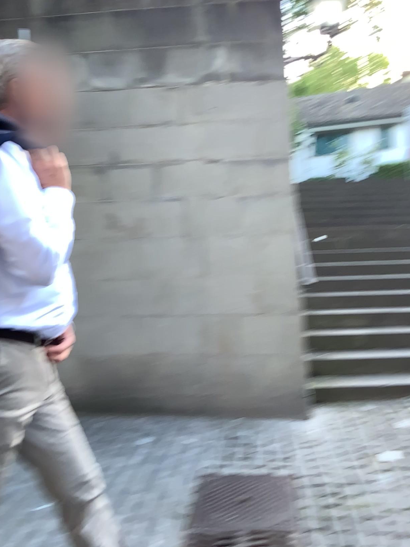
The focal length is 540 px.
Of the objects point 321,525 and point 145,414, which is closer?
point 321,525

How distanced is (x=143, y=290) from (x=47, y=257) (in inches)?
106

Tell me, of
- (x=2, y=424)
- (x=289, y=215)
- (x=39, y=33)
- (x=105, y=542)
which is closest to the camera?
(x=2, y=424)

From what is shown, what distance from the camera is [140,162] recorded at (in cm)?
403

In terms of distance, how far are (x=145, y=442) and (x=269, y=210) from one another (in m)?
1.81

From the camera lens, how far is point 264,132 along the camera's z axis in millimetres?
3909

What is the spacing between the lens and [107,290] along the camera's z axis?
408 cm

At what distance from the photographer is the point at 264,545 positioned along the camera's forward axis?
233 centimetres

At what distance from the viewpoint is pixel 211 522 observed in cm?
252

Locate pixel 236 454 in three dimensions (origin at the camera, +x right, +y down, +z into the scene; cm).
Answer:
(19, 109, 326)

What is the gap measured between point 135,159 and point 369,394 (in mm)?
2594

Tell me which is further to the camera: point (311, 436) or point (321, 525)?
point (311, 436)

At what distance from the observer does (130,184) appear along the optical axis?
13.3ft

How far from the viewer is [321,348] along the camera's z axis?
15.8ft

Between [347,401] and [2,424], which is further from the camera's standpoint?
[347,401]

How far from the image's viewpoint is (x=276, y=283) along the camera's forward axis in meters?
3.90

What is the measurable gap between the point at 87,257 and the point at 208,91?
155cm

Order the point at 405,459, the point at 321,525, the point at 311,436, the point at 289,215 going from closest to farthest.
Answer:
the point at 321,525, the point at 405,459, the point at 311,436, the point at 289,215

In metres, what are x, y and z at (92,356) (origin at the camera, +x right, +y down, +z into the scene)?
(-0.85, 0.63, 4.11)

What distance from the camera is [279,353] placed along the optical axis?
3896 mm

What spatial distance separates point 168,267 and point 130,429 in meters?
1.17

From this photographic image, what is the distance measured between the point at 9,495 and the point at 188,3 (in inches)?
137

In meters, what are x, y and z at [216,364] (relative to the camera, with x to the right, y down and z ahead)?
(0.08, 0.66, 3.96)
